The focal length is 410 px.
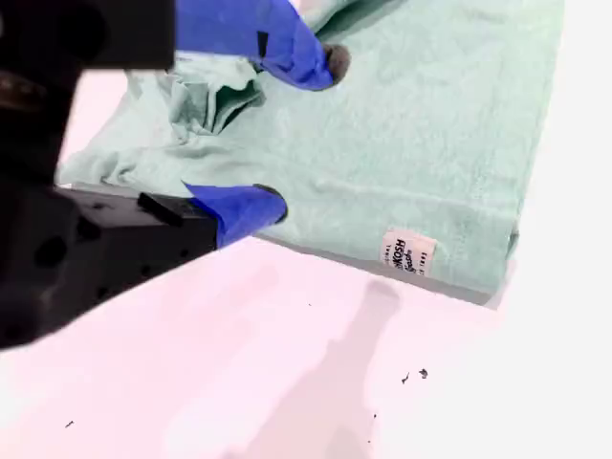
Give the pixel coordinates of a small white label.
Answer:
(407, 251)

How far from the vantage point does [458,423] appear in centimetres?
12.6

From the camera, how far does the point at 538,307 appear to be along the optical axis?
130mm

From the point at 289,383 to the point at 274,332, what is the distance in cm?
2.3

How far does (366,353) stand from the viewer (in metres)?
0.149

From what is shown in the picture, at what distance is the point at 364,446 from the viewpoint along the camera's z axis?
13.5cm

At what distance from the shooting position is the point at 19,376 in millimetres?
240

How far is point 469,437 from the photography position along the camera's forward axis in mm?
123

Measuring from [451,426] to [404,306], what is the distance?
0.140 feet

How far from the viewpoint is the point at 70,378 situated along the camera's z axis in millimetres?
218

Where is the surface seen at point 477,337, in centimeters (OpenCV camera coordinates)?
(4.9, 4.1, 13.5)

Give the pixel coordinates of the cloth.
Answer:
(412, 125)

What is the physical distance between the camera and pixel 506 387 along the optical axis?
0.409 ft

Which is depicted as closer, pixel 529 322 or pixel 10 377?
pixel 529 322

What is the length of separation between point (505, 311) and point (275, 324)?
9.0 centimetres

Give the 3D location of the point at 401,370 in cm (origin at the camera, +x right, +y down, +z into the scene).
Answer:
(2.5, 5.6, 14.1)
